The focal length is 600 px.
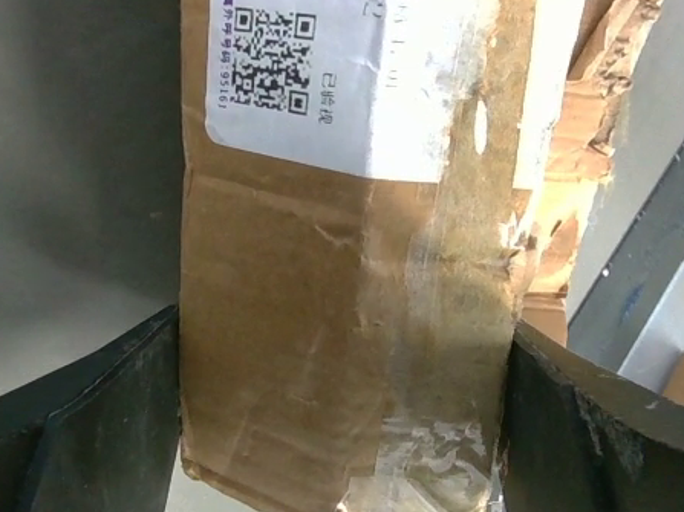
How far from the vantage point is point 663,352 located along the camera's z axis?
1.796 ft

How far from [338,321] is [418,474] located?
3.6 cm

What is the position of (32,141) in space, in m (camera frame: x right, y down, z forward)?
(-0.069, -0.026, 0.131)

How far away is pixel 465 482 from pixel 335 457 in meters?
0.027

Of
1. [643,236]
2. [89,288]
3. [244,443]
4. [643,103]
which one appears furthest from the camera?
[643,236]

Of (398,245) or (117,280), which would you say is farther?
(117,280)

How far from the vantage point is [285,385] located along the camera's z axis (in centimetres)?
11.7

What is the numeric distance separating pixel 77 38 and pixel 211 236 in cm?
5.8

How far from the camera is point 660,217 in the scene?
43.2 centimetres

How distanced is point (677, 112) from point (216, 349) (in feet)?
1.254

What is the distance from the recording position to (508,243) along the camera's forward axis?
10.9cm

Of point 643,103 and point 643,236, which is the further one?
point 643,236

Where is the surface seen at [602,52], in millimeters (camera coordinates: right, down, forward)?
(74, -58, 170)

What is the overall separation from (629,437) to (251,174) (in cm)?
7.2

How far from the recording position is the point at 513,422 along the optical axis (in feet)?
0.390

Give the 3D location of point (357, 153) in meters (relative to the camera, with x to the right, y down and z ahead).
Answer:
(0.002, -0.017, 0.099)

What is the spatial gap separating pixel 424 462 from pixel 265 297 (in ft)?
0.148

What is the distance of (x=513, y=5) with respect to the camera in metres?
0.097

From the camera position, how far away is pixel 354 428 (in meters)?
0.115

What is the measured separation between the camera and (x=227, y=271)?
0.116 metres

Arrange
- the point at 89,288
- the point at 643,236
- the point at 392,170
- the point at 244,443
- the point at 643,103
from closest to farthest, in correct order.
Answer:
the point at 392,170
the point at 244,443
the point at 89,288
the point at 643,103
the point at 643,236

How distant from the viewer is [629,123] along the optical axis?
1.139 feet

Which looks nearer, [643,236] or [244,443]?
[244,443]
